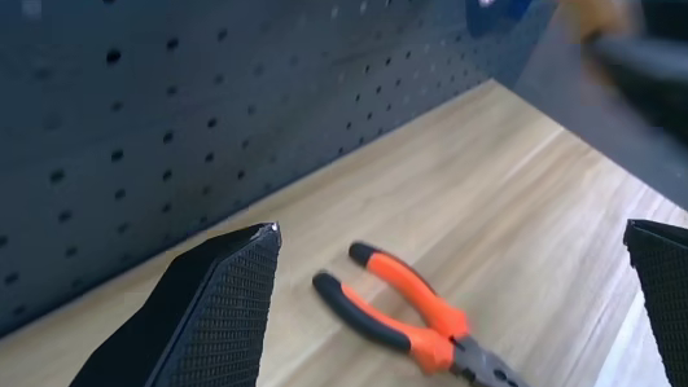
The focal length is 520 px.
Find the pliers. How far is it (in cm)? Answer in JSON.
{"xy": [442, 347], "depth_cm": 29.3}
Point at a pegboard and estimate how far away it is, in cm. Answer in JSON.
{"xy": [214, 36], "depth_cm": 21.0}
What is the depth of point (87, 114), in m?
0.188
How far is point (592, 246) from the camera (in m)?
0.421
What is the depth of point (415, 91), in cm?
42.1
